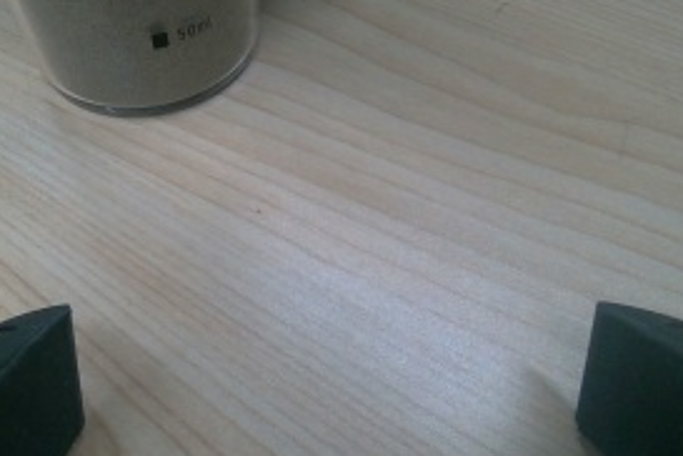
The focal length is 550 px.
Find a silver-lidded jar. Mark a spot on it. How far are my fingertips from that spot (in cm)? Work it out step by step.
Where the fingertips would meet: at (317, 317), depth ≈ 11.2 cm
Silver-lidded jar: at (143, 46), depth ≈ 14.6 cm
Forward = object depth - fingertip depth = 14.6 - 11.2 = 3.4 cm
Right of the fingertips ≈ -4.4 cm
Down from the fingertips ≈ -7.1 cm
Distance = √(forward² + right² + down²) = √(3.4² + (-4.4)² + (-7.1)²) = 9.0 cm
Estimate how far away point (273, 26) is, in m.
0.186
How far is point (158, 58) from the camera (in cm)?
15.0
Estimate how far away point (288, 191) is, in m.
0.152
